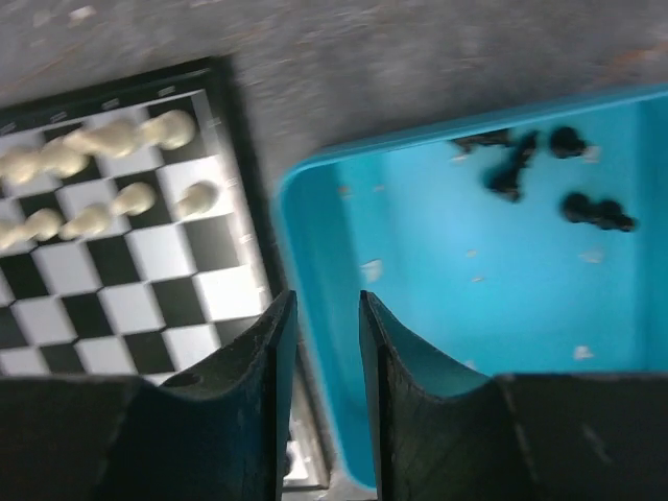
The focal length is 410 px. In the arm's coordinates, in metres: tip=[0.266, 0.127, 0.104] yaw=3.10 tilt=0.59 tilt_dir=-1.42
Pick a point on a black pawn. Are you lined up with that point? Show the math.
Black pawn: at (567, 145)
Spot straight below the gripper: (346, 235)
Error right in the image ≈ 0.112 m
Error up in the image ≈ 0.052 m
Image right, in the arm's axes = (cos(yaw), sin(yaw)) = (cos(3.10), sin(3.10)) = (-0.999, 0.042)
Image up, in the arm's axes = (-sin(yaw), cos(yaw)) = (-0.042, -0.999)
Move = error right × image right + error up × image up = 0.112 × (-0.999, 0.042) + 0.052 × (-0.042, -0.999) = (-0.114, -0.047) m
New position = tip + move = (0.266, 0.127) + (-0.114, -0.047) = (0.152, 0.080) m
Length of the move = √((-0.114)² + (-0.047)²) = 0.123 m
Lined up (within 0.02 m)? 0.123 ≥ 0.02, so no
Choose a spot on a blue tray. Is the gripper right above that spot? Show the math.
Blue tray: at (511, 287)
Spot straight below the gripper: (346, 235)
Error right in the image ≈ 0.097 m
Error up in the image ≈ -0.029 m
Image right, in the arm's axes = (cos(yaw), sin(yaw)) = (cos(3.10), sin(3.10)) = (-0.999, 0.042)
Image up, in the arm's axes = (-sin(yaw), cos(yaw)) = (-0.042, -0.999)
Move = error right × image right + error up × image up = 0.097 × (-0.999, 0.042) + (-0.029) × (-0.042, -0.999) = (-0.096, 0.033) m
New position = tip + move = (0.266, 0.127) + (-0.096, 0.033) = (0.170, 0.160) m
Length of the move = √((-0.096)² + 0.033²) = 0.102 m
Lined up (within 0.02 m)? 0.102 ≥ 0.02, so no
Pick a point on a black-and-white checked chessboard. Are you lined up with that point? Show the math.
Black-and-white checked chessboard: at (144, 296)
Spot straight below the gripper: (346, 235)
Error right in the image ≈ -0.121 m
Error up in the image ≈ -0.038 m
Image right, in the arm's axes = (cos(yaw), sin(yaw)) = (cos(3.10), sin(3.10)) = (-0.999, 0.042)
Image up, in the arm's axes = (-sin(yaw), cos(yaw)) = (-0.042, -0.999)
Move = error right × image right + error up × image up = -0.121 × (-0.999, 0.042) + (-0.038) × (-0.042, -0.999) = (0.122, 0.033) m
New position = tip + move = (0.266, 0.127) + (0.122, 0.033) = (0.388, 0.160) m
Length of the move = √(0.122² + 0.033²) = 0.126 m
Lined up (within 0.02 m)? 0.126 ≥ 0.02, so no
